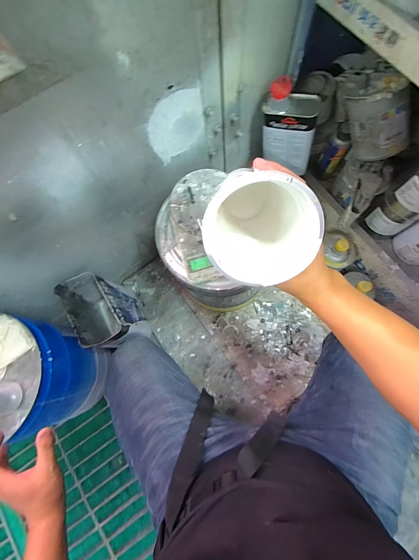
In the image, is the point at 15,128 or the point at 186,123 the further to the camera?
the point at 186,123

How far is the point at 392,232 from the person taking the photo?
73.4cm

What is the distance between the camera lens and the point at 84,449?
0.847 meters

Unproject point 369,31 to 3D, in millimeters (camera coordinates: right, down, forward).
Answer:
(237, -366, 391)

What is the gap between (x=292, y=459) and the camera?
0.424m

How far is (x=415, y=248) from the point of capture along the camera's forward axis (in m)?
0.711

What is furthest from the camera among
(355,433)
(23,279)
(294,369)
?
(294,369)

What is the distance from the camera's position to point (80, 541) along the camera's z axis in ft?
2.474

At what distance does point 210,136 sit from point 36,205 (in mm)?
376

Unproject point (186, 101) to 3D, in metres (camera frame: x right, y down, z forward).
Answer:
(-0.041, -0.323, 0.491)

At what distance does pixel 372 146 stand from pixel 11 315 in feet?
2.762

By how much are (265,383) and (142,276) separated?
20.72 inches

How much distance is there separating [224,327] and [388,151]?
0.630m

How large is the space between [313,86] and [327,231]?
1.368 ft

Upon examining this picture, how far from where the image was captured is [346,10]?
0.401 metres

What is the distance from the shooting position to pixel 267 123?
0.612 meters

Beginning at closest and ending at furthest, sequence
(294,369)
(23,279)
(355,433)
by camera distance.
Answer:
(355,433), (23,279), (294,369)

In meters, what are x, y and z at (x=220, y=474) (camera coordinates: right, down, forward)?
(0.017, 0.282, 0.418)

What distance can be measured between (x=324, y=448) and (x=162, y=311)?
1.984 feet

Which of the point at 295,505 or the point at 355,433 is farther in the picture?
the point at 355,433

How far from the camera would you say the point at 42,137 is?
0.400m

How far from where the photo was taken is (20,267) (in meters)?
0.608
